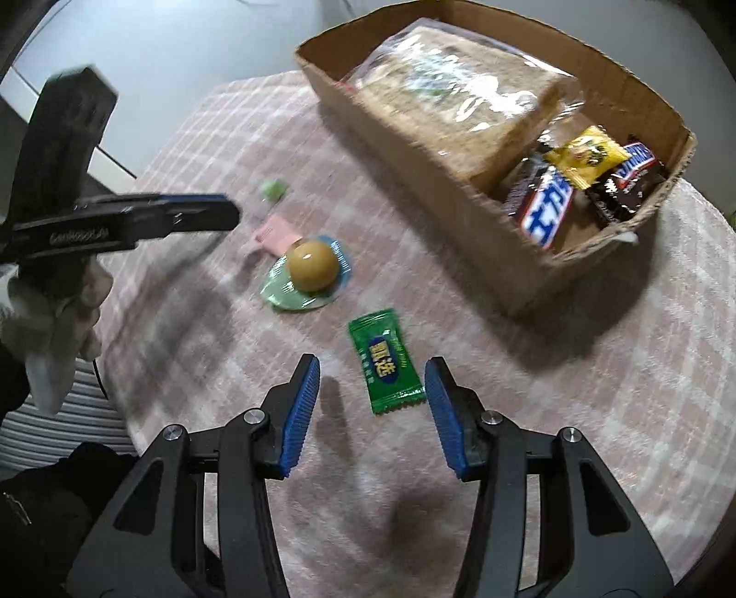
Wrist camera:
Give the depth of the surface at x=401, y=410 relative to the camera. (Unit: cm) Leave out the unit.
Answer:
12.0
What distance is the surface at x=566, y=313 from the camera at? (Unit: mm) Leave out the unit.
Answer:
112
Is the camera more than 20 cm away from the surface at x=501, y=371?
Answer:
No.
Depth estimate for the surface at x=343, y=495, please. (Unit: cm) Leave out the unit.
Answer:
11.0
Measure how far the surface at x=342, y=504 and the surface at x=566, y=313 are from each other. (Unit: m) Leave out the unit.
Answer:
0.143
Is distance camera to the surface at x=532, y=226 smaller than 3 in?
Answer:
No.
